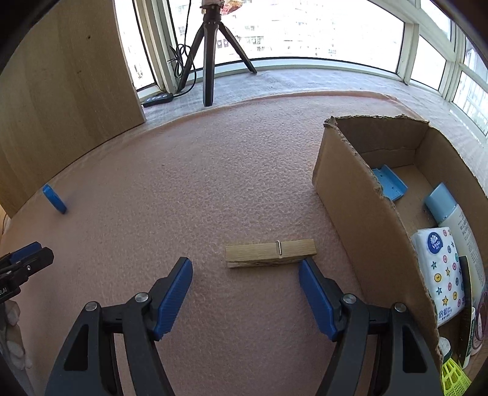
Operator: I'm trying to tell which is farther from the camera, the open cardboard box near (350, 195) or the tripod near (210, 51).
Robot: The tripod.
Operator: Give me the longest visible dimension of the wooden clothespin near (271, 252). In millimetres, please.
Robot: 60 millimetres.
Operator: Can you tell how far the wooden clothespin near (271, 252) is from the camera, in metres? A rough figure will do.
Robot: 0.12 metres.
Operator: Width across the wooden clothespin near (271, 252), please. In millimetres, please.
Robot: 15 millimetres.
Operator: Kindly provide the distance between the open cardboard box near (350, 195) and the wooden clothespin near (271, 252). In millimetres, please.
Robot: 61 millimetres.
